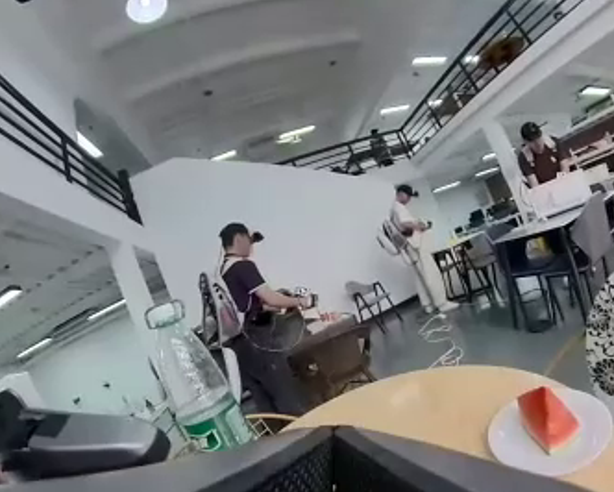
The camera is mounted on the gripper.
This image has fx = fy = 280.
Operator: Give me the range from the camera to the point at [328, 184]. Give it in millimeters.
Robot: 4297mm.
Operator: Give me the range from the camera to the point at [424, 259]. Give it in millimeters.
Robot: 3266mm.
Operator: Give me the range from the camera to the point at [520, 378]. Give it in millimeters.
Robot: 332mm.
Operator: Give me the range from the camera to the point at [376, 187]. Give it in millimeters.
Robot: 4393mm.
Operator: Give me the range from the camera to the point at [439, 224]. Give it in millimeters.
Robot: 5430mm.
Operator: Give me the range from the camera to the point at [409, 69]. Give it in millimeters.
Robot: 4974mm.
